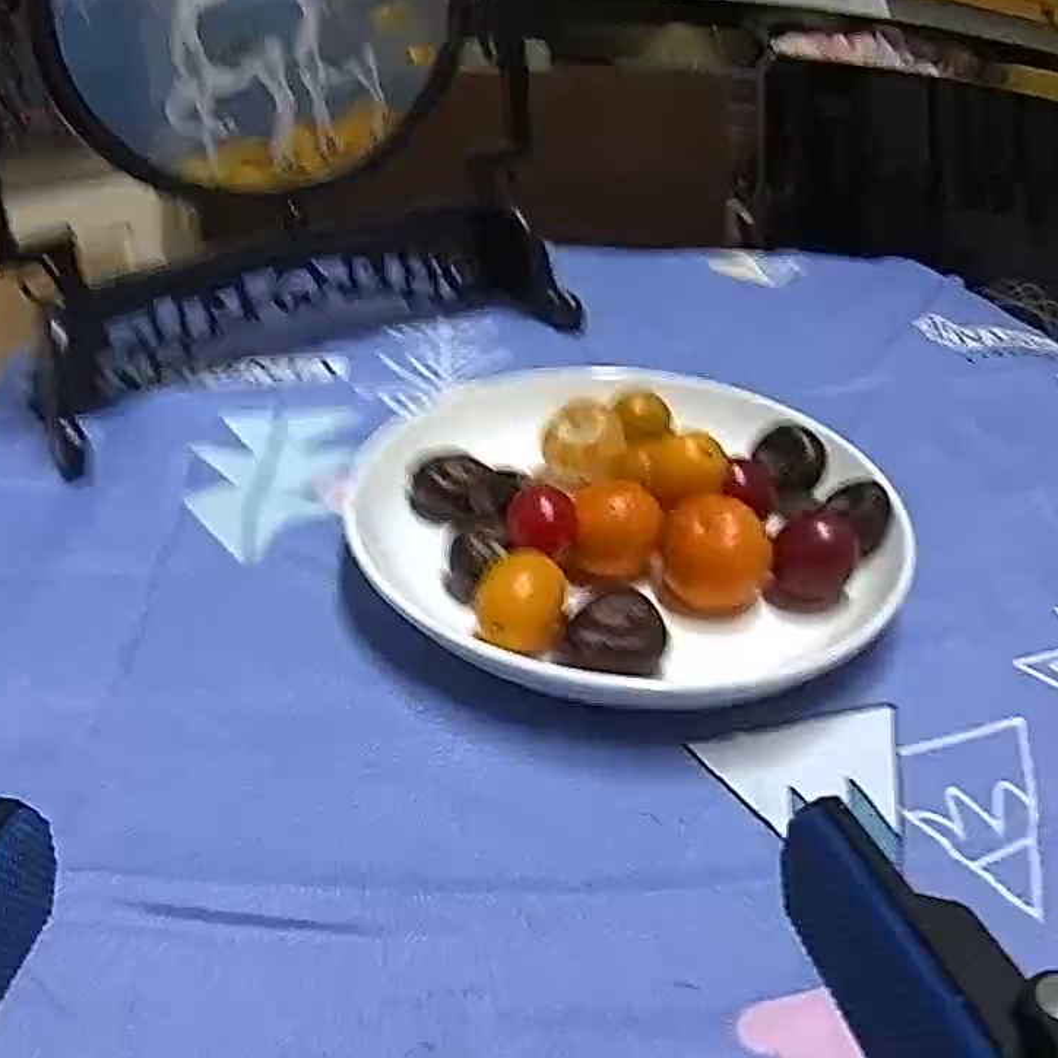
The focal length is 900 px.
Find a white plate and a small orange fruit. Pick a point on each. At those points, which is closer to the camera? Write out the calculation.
White plate: pixel (465, 412), depth ≈ 47.3 cm
Small orange fruit: pixel (716, 544), depth ≈ 34.4 cm
Depths: 34.4 < 47.3
Closer: small orange fruit
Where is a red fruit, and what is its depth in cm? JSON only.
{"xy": [813, 551], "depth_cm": 34.4}
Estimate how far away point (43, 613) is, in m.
0.397
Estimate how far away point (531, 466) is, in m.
0.467
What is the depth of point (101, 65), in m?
0.468
